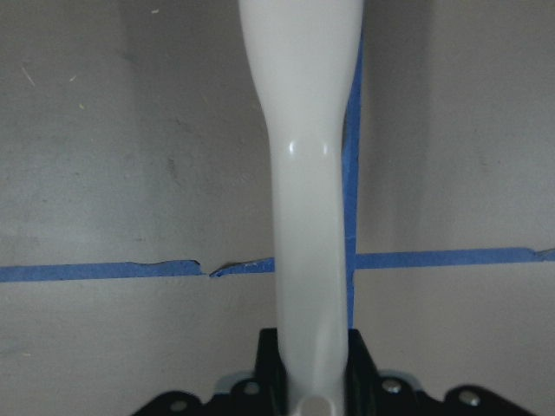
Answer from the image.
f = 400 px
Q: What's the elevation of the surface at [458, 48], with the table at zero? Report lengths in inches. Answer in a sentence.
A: Relative to the table, the height of the surface at [458, 48] is 0.0 in.
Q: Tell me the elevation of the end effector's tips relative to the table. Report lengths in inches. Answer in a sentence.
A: To bring its tips level with the table, the hand must descend 3.0 in.
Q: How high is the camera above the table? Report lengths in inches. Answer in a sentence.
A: The lens's height over the table is 8.1 in.
